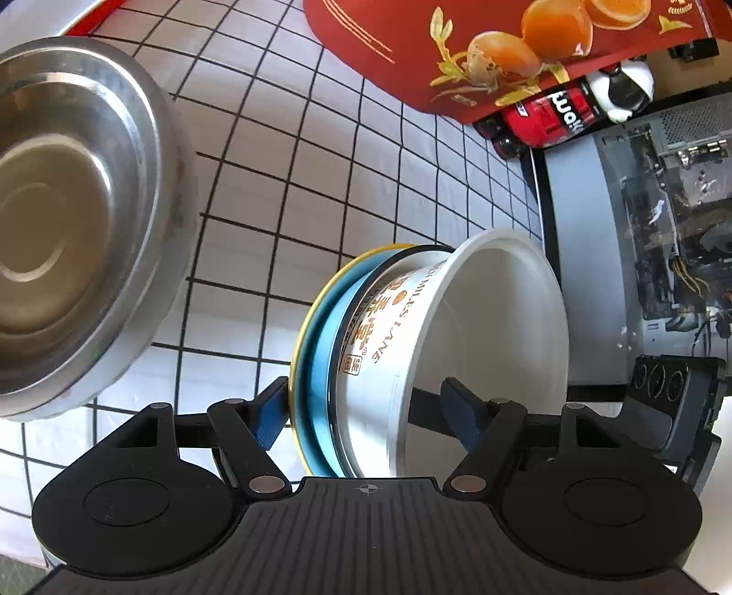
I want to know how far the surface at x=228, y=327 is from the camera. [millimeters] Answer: About 185 millimeters.
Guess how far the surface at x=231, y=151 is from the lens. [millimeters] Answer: I'd estimate 193 millimeters.
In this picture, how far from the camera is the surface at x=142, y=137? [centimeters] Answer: About 12 centimeters.
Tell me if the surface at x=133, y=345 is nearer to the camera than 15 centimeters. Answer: yes
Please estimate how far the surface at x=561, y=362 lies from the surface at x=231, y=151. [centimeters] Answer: 24 centimeters or so.
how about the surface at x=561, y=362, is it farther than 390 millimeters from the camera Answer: no
